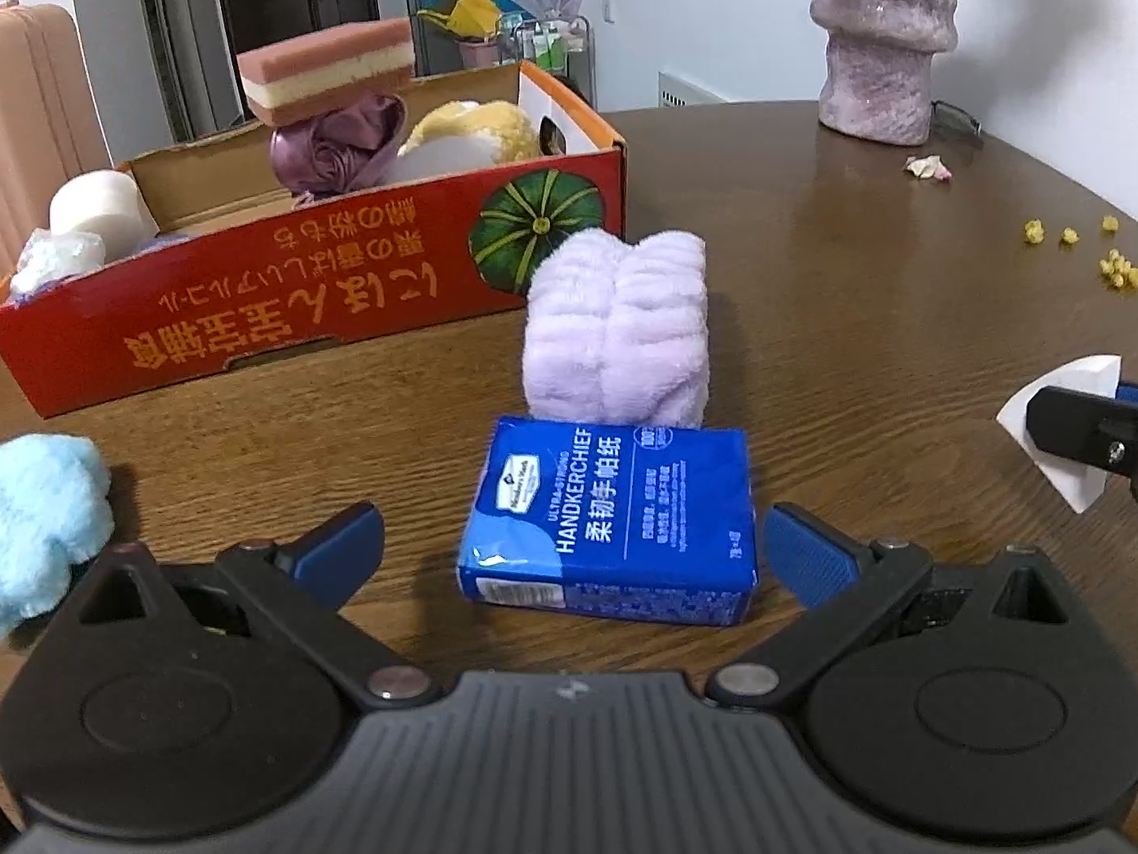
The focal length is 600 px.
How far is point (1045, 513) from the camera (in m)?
0.160
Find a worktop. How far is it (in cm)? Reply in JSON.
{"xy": [859, 307], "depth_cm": 26.0}
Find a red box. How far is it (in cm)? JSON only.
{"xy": [300, 315], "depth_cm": 23.8}
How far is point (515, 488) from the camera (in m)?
0.156
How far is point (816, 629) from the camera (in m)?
0.070
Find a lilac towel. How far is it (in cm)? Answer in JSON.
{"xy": [619, 327], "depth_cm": 17.4}
